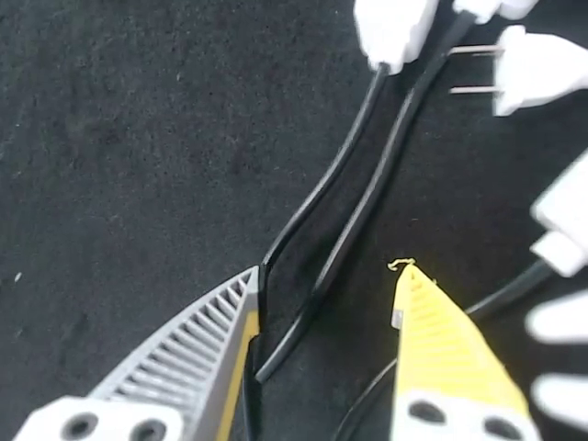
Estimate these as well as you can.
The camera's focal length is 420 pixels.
[request] Estimate the camera's range to the surface at 48,254.
[reply] 17.2 centimetres.
[request] what depth is the surface at 404,201 at
[reply] 13.7 centimetres.
[request] What distance separates the surface at 330,359 from the camera?
[reply] 13.9 centimetres.
[request] Between the surface at 219,291 and the surface at 308,356, what's closest to the camera?
[reply] The surface at 219,291.
